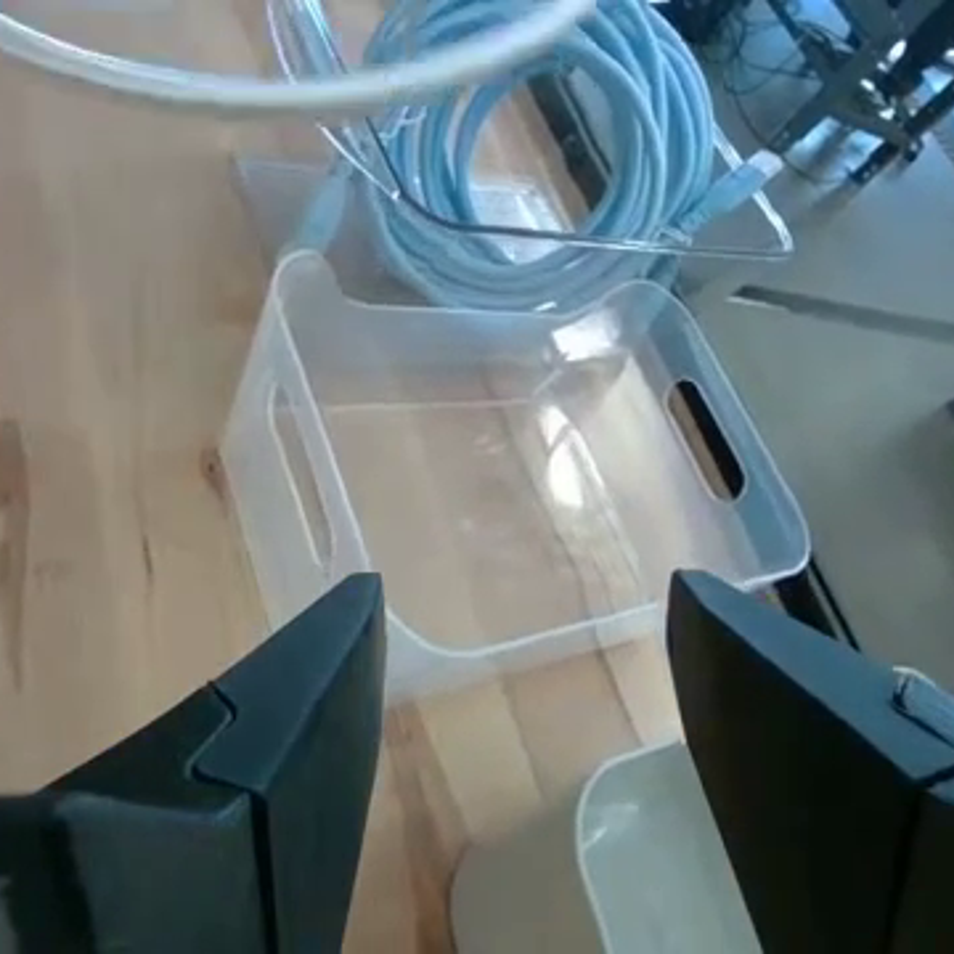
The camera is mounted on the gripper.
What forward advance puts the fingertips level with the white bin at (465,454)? 0.258 m or so.
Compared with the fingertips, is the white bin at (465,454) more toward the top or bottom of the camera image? The white bin at (465,454) is nearer the top of the camera image than the fingertips.
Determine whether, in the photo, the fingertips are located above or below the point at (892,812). In the photo, the fingertips are above the point at (892,812).
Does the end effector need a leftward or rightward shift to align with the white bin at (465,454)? From what I can see, left.
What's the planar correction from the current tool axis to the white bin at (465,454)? It's 0.011 m left and 0.068 m down in the gripper's frame.
